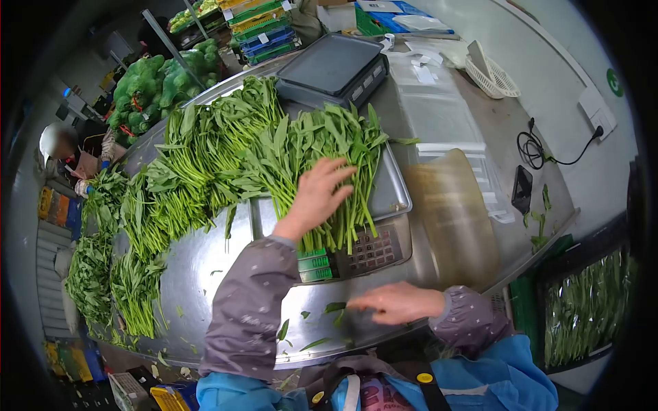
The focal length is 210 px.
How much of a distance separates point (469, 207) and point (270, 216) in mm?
481

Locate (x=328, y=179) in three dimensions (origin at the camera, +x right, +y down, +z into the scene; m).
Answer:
(0.009, -0.049, 0.328)

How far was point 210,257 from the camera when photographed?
0.556 meters

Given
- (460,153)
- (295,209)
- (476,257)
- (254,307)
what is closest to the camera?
(254,307)

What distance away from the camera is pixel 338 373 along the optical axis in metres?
0.249

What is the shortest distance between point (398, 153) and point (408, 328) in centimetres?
48.5

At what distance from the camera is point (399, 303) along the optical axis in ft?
0.916

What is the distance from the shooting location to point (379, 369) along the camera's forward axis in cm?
22.6

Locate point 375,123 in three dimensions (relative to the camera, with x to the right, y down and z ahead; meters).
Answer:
(0.128, -0.209, 0.463)

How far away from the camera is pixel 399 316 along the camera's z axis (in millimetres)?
274

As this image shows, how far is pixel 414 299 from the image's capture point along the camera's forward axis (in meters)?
0.273

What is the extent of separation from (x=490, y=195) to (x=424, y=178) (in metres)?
0.227

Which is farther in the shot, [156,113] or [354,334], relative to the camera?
[156,113]

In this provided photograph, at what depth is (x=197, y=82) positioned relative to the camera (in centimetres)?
127.2

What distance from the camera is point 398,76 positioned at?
0.643 meters

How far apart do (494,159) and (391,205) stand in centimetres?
47.6

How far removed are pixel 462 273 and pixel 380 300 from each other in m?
0.299

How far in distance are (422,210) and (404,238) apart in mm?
128

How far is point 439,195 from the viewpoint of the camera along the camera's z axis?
1.622 feet

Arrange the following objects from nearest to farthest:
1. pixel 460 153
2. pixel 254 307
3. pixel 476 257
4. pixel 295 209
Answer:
pixel 254 307, pixel 295 209, pixel 476 257, pixel 460 153

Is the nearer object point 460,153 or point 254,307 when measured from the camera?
point 254,307

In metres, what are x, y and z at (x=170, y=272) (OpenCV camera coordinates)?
(-0.532, 0.217, 0.569)

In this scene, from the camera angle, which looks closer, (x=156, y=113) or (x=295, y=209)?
(x=295, y=209)
